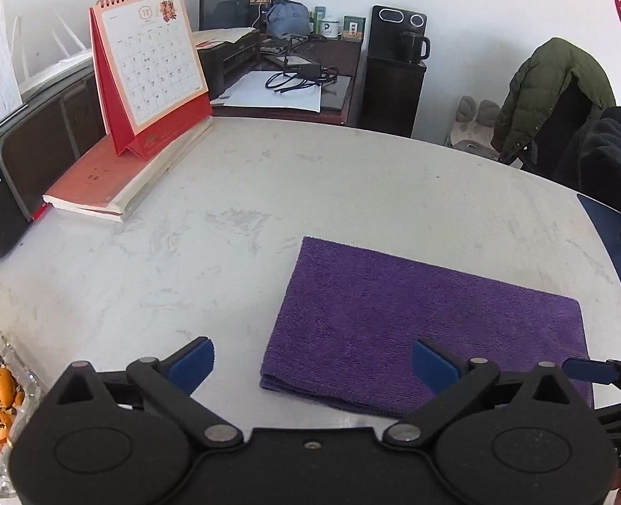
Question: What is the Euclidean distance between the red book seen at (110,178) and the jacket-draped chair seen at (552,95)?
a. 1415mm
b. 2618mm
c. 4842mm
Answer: a

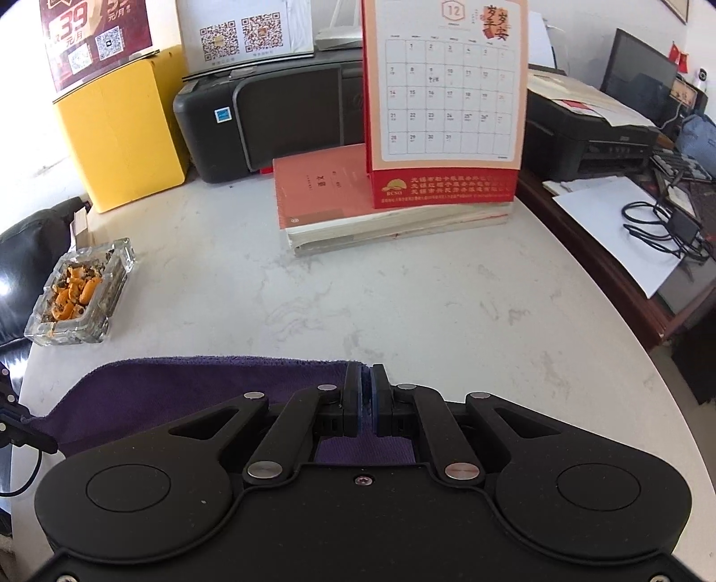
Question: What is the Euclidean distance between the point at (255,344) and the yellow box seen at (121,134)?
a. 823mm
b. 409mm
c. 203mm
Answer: b

